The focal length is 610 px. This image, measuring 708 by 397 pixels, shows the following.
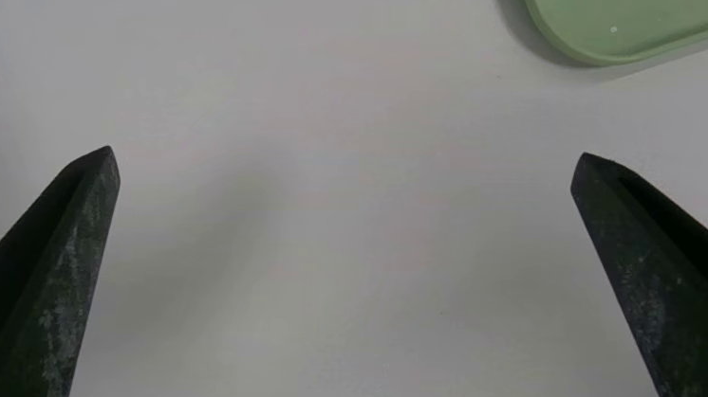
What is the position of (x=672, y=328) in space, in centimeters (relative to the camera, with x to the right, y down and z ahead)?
(4.7, 1.9, 9.6)

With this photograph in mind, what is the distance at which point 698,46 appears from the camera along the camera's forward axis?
0.877 feet

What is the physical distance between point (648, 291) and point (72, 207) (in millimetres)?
94

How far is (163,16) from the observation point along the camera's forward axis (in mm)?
244

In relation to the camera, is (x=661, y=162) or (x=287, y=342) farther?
(x=661, y=162)

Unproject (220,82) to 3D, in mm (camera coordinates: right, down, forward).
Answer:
(-54, -47, 245)

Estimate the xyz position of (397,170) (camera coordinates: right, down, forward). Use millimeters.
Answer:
(17, -11, 250)

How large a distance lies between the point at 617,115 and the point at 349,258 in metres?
0.125

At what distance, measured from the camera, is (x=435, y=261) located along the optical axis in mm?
248

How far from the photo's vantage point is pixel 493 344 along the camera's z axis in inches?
9.76

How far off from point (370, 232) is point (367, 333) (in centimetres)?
4.0

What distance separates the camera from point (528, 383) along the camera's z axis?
0.814 ft

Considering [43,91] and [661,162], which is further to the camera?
[661,162]

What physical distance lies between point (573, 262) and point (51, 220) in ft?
0.694

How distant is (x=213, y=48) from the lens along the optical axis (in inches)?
9.67

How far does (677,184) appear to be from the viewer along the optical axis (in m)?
0.262

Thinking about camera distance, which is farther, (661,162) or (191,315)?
(661,162)

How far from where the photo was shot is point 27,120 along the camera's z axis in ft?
0.771

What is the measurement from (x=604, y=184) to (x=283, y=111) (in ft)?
0.507

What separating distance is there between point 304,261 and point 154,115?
8.4 cm

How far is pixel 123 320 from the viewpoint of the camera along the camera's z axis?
0.233m
